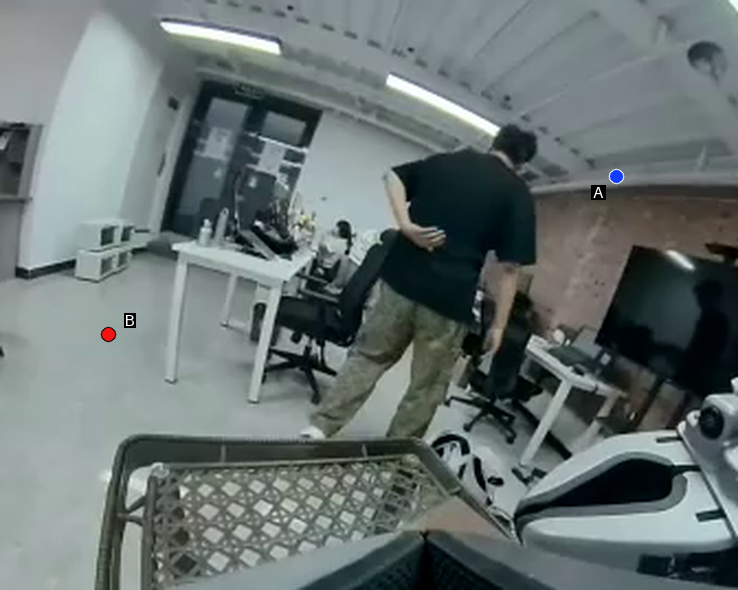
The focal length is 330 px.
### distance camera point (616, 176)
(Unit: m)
2.77 m

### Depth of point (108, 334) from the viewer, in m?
2.02 m

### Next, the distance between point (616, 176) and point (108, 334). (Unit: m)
4.46 m

